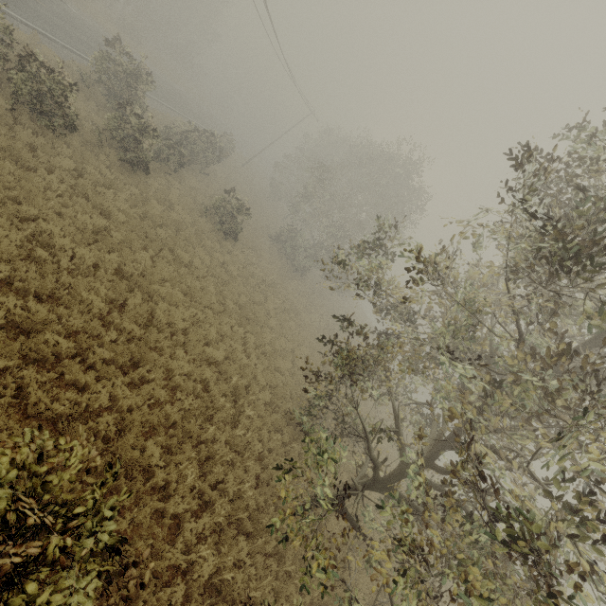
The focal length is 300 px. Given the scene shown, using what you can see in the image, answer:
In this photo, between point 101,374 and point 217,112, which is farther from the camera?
point 217,112

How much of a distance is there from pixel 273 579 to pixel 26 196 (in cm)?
1201

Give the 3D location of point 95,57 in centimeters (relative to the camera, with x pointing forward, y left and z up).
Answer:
(1566, 1074, 1270)

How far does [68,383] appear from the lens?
6.99 meters

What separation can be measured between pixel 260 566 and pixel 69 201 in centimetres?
1259

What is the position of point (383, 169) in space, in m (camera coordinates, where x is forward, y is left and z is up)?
(24.80, -6.55, 10.89)

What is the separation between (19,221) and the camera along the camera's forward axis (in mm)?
8625

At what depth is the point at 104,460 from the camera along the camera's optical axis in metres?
6.57

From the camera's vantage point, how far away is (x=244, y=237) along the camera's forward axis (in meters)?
21.9

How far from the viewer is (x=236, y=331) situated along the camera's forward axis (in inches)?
520

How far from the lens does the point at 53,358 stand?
21.9ft

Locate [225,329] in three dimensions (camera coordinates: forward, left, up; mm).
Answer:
(12961, 3301, -1114)

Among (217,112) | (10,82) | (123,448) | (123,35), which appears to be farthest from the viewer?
(217,112)

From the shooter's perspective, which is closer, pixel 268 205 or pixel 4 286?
pixel 4 286

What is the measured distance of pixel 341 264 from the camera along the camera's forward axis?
8.58 metres

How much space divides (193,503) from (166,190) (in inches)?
596

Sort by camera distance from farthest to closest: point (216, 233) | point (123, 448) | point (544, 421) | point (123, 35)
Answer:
point (123, 35) → point (216, 233) → point (123, 448) → point (544, 421)

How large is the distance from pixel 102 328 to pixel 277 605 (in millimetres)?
8432

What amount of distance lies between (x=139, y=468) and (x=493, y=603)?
21.5 feet

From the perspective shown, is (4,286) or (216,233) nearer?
(4,286)

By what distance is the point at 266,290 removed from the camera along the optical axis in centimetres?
1959
